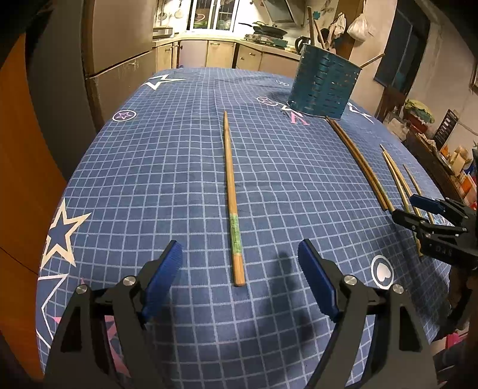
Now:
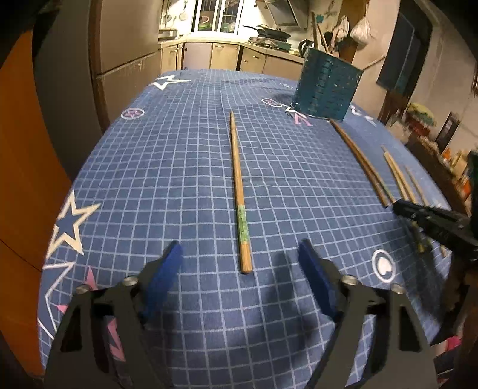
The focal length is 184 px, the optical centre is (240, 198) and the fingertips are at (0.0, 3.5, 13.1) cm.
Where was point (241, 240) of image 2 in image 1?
[233, 251]
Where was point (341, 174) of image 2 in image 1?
[339, 176]
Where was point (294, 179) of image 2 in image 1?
[290, 182]
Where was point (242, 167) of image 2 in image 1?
[235, 171]
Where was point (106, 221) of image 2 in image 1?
[96, 232]
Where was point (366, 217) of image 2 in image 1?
[364, 222]
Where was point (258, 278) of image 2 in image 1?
[251, 290]
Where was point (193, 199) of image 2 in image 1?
[183, 207]
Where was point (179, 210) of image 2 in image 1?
[170, 219]
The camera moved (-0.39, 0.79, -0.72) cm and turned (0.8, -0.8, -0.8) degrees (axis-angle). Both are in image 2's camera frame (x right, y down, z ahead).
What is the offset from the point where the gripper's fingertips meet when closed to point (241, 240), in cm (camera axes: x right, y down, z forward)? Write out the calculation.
In image 1: (233, 251)
Lens distortion: too large to triangulate
Depth: about 12.9 cm
Right of the camera = (x - centre x) * depth / focal length = (241 - 240) * 12.9 / 184 = 0.1 cm
Down from the camera = (y - centre y) * depth / focal length = (240 - 198) * 12.9 / 184 = 2.9 cm
Offset = (right, down, depth) - fingertips = (0.1, 2.9, 12.9) - (0.0, 3.5, 13.1) = (0.1, -0.6, -0.2) cm
Is that point where the fingertips would close? yes
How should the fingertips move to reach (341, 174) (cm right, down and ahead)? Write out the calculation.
In image 1: (339, 176)
Lens distortion: too large to triangulate
Depth: about 20.8 cm
Right of the camera: about 12.9 cm
Down from the camera: about -2.9 cm
Offset = (right, down, depth) - fingertips = (12.9, -2.9, 20.8) - (0.0, 3.5, 13.1) = (12.9, -6.4, 7.7) cm
Is that point where the fingertips would close? no
